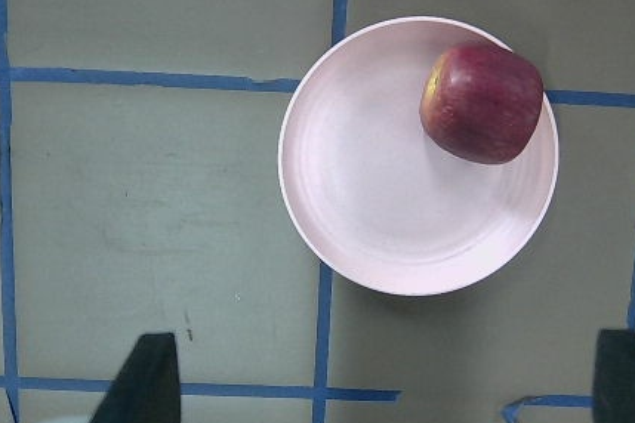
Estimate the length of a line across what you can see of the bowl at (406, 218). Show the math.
Actual size ~ 19.8 cm
Edge pixels: (331, 47), (500, 266)
Apparent size = sqrt((500 - 331)**2 + (266 - 47)**2) = 277 px
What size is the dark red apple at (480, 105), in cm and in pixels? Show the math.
Actual size ~ 7.4 cm
Edge pixels: (459, 156), (505, 49)
Apparent size = sqrt((505 - 459)**2 + (156 - 49)**2) = 116 px
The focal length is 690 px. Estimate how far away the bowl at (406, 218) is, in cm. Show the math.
Distance = focal length * actual size / apparent size = 690 * 19.8 / 277 = 49.3 cm
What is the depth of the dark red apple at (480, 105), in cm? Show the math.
Distance = focal length * actual size / apparent size = 690 * 7.4 / 116 = 44.0 cm
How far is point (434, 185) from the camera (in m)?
0.510
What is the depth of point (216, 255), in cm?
52.0
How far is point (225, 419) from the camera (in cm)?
54.2
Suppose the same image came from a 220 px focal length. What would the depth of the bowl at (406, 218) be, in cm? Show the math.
Distance = focal length * actual size / apparent size = 220 * 19.8 / 277 = 15.7 cm
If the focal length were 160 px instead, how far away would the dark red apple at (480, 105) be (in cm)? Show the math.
Distance = focal length * actual size / apparent size = 160 * 7.4 / 116 = 10.2 cm
